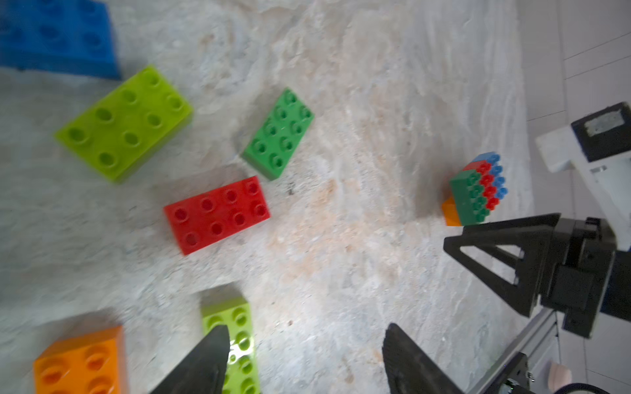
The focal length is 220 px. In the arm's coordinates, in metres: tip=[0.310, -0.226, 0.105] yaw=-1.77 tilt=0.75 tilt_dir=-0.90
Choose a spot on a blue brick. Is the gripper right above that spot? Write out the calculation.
Blue brick: pixel (58, 34)
Spot straight below the gripper: (248, 284)
Gap right in the image ≈ -0.103 m
Gap up in the image ≈ 0.132 m
Image right, in the arm's axes = (cos(yaw), sin(yaw)) = (cos(-1.77), sin(-1.77)) = (-0.198, -0.980)
Image up, in the arm's axes = (-sin(yaw), cos(yaw)) = (0.980, -0.198)
Move = gap right × image right + gap up × image up = -0.103 × (-0.198, -0.980) + 0.132 × (0.980, -0.198) = (0.150, 0.075) m
Target = tip + move = (0.310, -0.226) + (0.150, 0.075) = (0.460, -0.151) m
Length of the move = √(0.150² + 0.075²) = 0.168 m
Lined up (within 0.02 m)? 0.168 ≥ 0.02, so no
